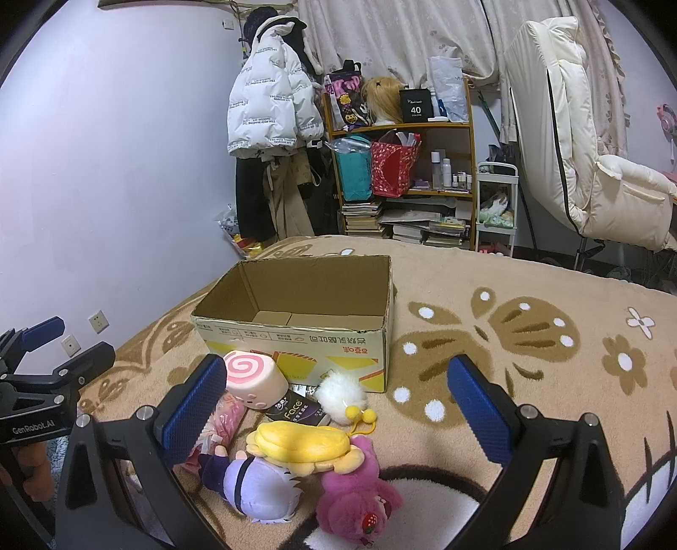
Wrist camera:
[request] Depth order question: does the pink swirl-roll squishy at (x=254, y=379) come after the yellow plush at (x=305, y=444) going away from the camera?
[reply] Yes
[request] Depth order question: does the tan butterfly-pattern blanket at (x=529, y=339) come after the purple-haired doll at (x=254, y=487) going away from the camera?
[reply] Yes
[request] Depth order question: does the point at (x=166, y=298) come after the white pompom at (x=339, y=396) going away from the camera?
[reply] Yes
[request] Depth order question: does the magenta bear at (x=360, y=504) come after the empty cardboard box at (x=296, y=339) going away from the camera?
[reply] No
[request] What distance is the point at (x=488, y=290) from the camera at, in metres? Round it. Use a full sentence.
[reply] Seen from the camera, the point at (x=488, y=290) lies at a depth of 0.43 metres.
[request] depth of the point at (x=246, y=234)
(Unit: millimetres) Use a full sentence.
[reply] Measured from the camera, the point at (x=246, y=234) is 1314 millimetres away.
